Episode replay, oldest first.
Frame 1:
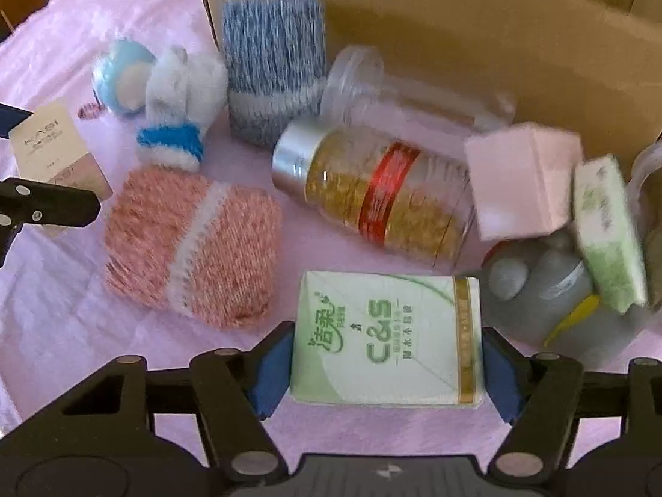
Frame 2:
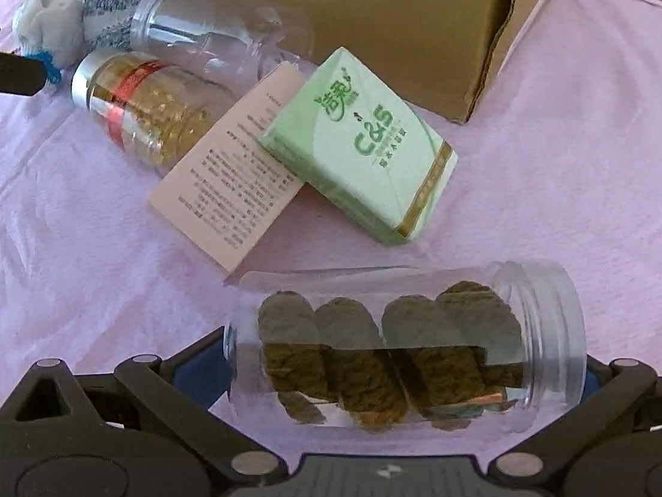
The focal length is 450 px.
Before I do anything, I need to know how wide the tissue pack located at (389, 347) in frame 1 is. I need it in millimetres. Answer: 51 mm
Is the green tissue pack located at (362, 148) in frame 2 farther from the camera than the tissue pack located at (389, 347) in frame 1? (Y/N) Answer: Y
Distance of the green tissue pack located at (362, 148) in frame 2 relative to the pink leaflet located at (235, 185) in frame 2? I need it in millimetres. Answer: 43 mm
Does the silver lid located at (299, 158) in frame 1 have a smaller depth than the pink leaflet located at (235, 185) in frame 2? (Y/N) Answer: N
